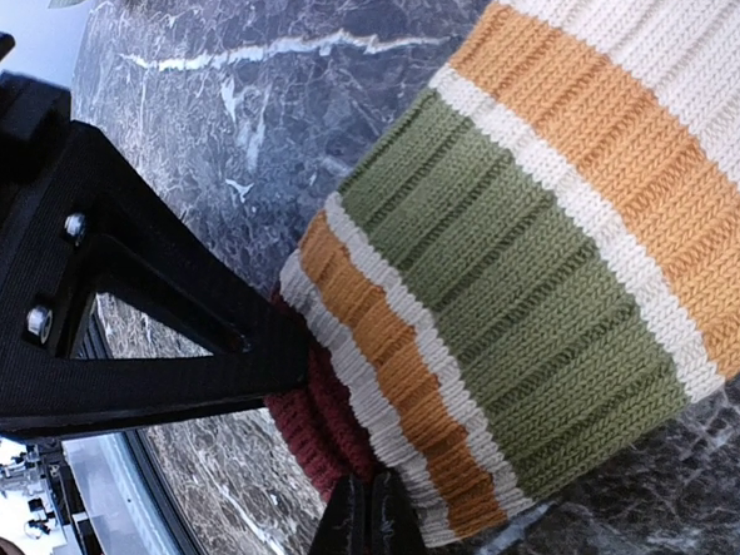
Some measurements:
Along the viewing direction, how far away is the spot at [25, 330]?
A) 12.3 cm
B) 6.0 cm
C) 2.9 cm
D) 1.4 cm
B
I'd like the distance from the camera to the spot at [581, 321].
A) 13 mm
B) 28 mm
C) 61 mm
C
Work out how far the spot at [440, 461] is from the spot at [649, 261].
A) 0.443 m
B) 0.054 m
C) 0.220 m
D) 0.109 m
B
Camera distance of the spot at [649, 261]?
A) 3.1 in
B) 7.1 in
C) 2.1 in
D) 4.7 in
C
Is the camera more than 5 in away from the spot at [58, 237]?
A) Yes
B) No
B
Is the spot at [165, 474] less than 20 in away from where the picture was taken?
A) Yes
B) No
A
